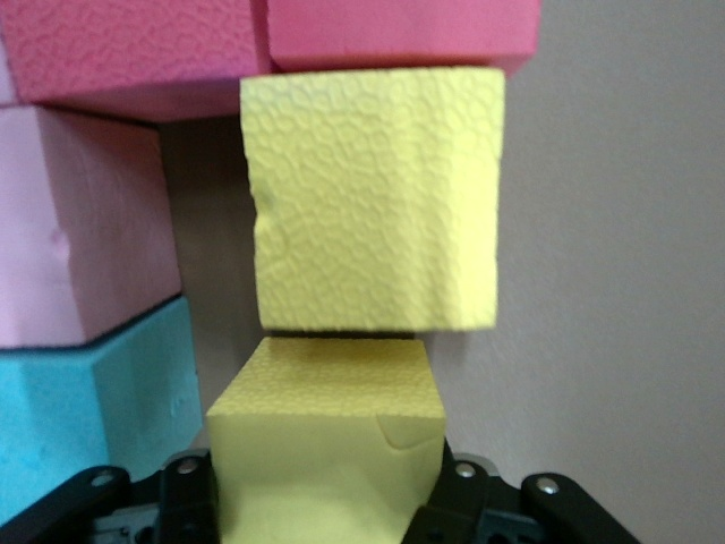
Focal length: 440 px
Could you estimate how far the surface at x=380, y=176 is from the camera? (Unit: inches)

3.9

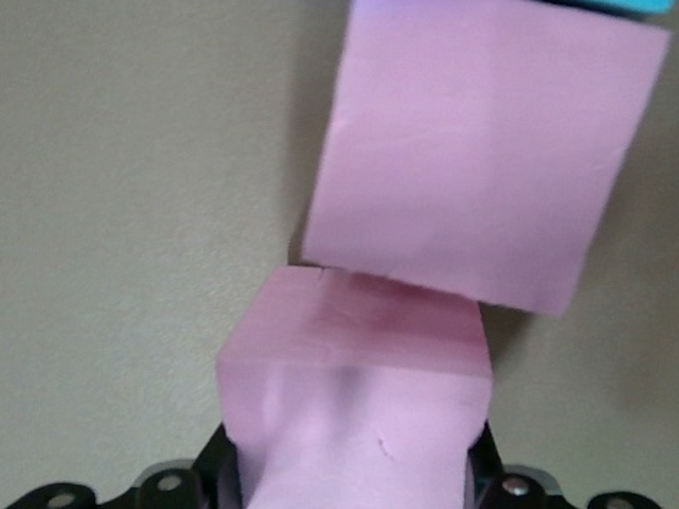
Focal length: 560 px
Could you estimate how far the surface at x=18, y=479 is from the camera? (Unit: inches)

9.2

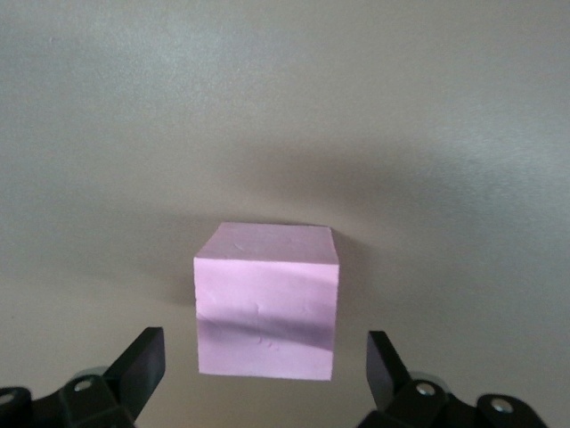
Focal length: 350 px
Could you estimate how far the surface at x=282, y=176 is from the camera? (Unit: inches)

7.8

